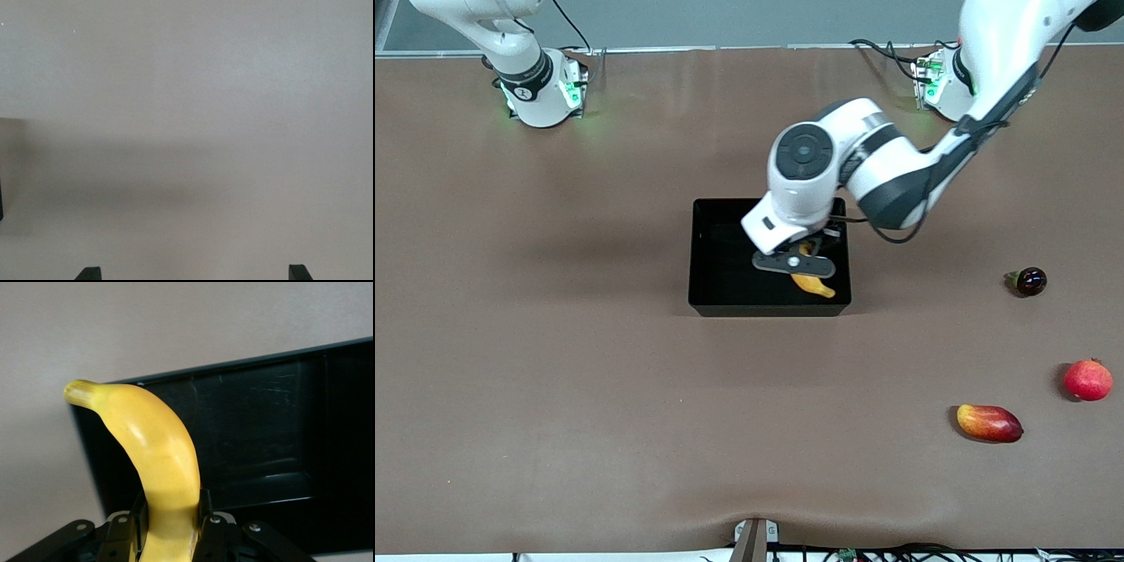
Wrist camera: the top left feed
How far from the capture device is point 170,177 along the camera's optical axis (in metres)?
0.65

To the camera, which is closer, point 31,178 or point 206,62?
point 206,62

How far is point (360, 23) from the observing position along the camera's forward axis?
57.3cm

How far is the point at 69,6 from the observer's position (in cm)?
63.6

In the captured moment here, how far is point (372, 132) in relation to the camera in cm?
59.3

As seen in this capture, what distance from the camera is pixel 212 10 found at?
0.60m

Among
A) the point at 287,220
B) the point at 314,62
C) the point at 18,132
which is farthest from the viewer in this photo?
the point at 18,132

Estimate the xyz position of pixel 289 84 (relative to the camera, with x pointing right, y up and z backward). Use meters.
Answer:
(0.199, 0.107, -0.602)

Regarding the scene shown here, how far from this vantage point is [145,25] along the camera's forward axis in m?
0.62

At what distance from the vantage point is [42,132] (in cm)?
67.5

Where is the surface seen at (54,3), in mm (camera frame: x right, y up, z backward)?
(-249, 258, -639)

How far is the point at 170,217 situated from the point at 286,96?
0.34 meters

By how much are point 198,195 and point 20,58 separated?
17.49 inches

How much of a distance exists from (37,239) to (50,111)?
282 mm

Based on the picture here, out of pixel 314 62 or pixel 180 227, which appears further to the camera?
pixel 180 227

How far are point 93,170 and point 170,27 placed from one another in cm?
32.5

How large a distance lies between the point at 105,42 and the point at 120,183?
0.28 m

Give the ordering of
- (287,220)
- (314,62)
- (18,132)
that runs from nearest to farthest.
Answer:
(314,62) < (287,220) < (18,132)

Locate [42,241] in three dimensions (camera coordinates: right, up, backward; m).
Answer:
(-0.311, -0.222, -0.707)

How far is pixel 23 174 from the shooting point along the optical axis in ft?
2.27

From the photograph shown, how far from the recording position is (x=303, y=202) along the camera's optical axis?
0.63 m

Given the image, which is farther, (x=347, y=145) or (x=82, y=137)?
(x=82, y=137)

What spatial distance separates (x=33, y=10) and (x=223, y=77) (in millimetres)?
385
